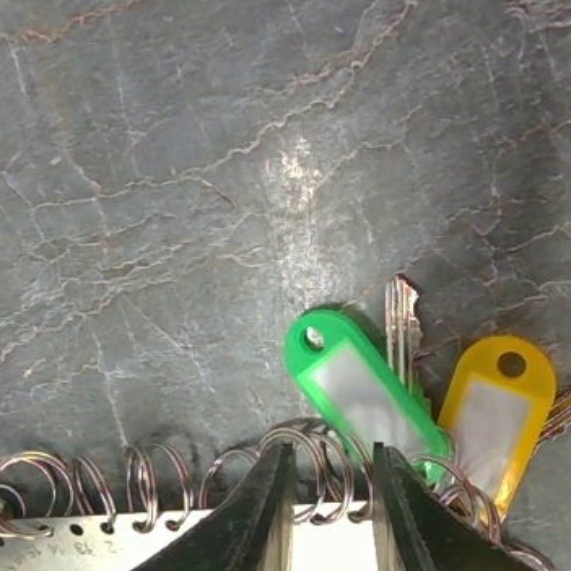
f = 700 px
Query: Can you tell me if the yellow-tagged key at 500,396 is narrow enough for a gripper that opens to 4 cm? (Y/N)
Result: Y
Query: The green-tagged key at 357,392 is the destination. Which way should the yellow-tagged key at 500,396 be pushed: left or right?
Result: left
